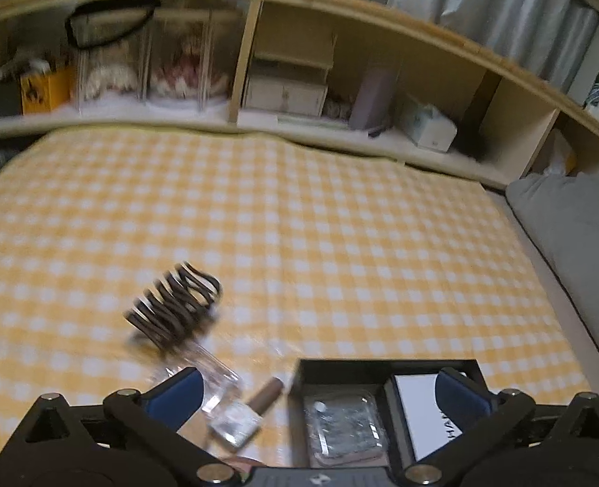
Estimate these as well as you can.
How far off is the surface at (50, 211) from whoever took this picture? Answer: approximately 16.1 inches
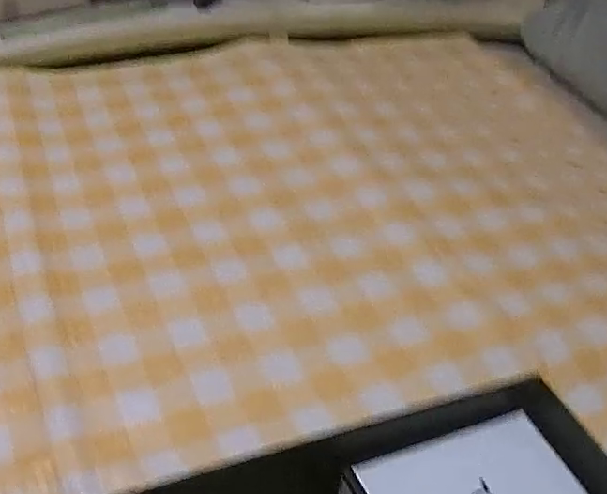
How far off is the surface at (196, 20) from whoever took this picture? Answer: approximately 26.4 inches
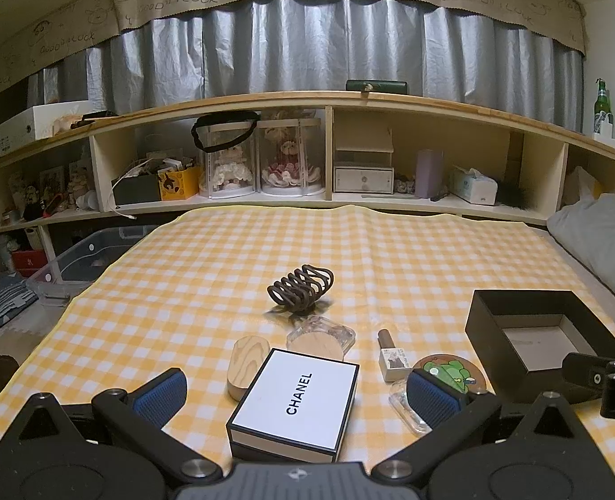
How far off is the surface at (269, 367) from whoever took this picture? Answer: approximately 12.6 inches
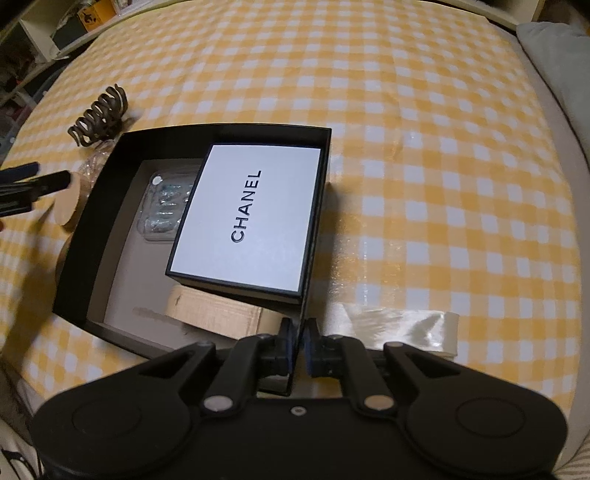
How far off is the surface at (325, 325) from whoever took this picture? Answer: approximately 7.9 inches
